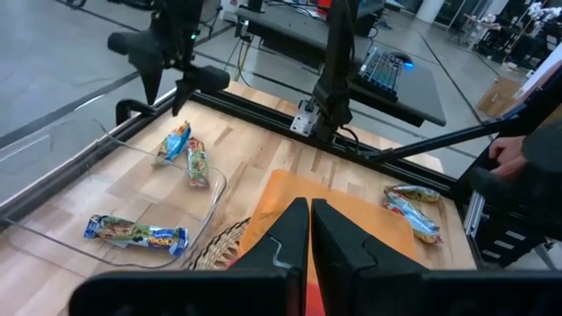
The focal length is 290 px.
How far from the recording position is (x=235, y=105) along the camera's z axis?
0.74 meters

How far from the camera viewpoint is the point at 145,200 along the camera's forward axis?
459 mm

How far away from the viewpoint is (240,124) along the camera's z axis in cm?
69.0

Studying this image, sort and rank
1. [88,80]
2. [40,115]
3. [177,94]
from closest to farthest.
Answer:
[177,94], [40,115], [88,80]

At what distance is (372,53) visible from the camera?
1.15 meters

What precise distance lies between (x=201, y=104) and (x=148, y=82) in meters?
0.26

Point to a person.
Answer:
(518,167)

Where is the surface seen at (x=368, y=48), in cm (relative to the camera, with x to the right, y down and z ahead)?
(33.0, -43.5, 109.9)

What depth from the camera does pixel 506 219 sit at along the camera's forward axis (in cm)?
67.6

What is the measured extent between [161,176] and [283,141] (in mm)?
290

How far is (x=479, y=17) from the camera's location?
470.6 centimetres

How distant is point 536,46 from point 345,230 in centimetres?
608.5

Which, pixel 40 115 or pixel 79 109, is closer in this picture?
pixel 40 115

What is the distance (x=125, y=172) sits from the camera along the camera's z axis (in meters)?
0.49

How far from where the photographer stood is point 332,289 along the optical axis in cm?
7.5

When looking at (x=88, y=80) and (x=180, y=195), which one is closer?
(x=180, y=195)

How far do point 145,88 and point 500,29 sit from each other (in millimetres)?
5945

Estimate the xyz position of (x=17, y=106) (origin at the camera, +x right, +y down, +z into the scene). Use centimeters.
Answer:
(-165.2, -33.8, 174.9)
